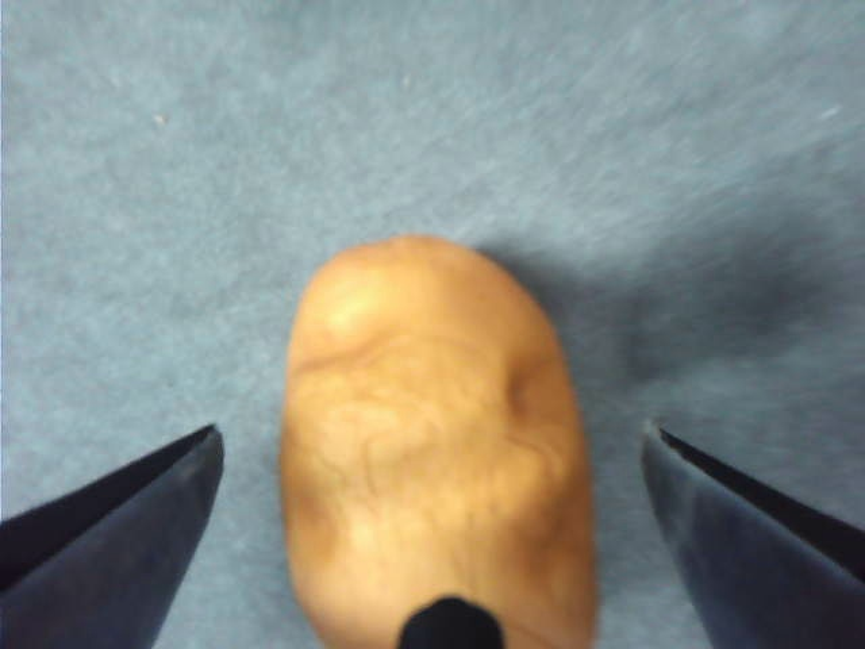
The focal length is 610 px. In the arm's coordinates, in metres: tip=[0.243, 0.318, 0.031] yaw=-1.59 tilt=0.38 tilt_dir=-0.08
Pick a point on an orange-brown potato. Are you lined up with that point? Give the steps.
Orange-brown potato: at (433, 433)
Spot straight below the gripper: (442, 440)
Offset right in the image: about -0.003 m
Offset up in the image: about 0.009 m
Image right, in the arm's axes = (cos(yaw), sin(yaw)) = (cos(-1.59), sin(-1.59)) = (-0.019, -1.000)
Image up, in the arm's axes = (-sin(yaw), cos(yaw)) = (1.000, -0.019)
Move = offset right * image right + offset up * image up = -0.003 * (-0.019, -1.000) + 0.009 * (1.000, -0.019) = (0.009, 0.003) m
Goal = tip + move = (0.243, 0.318) + (0.009, 0.003) = (0.252, 0.321) m
Distance to move = sqrt(0.009^2 + 0.003^2) = 0.009 m
Lined up (within 0.02 m)? 0.009 < 0.02, so yes
